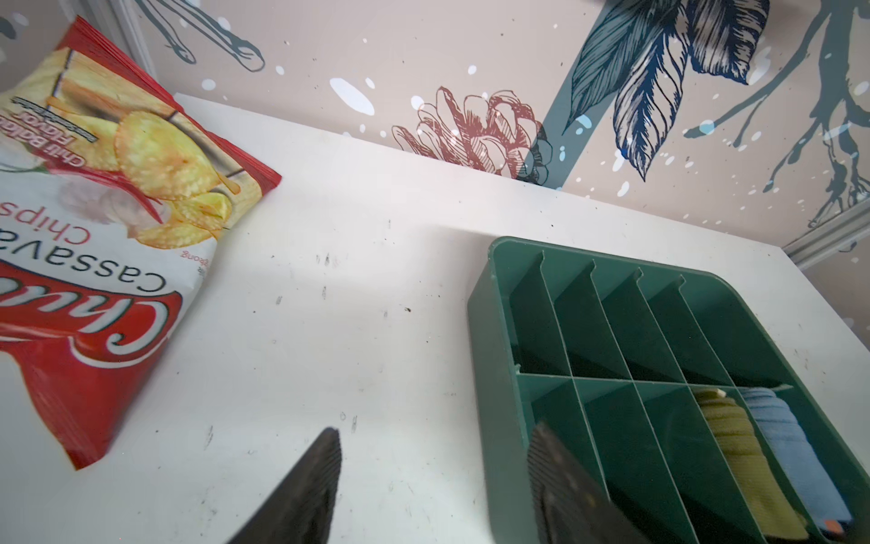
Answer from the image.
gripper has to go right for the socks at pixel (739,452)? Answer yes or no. yes
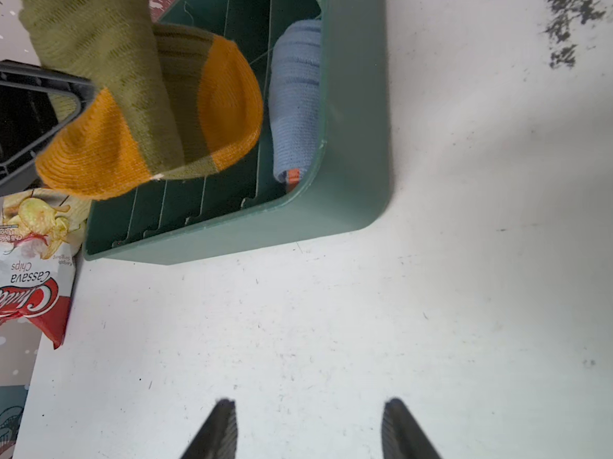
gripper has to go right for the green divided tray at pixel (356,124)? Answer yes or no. yes
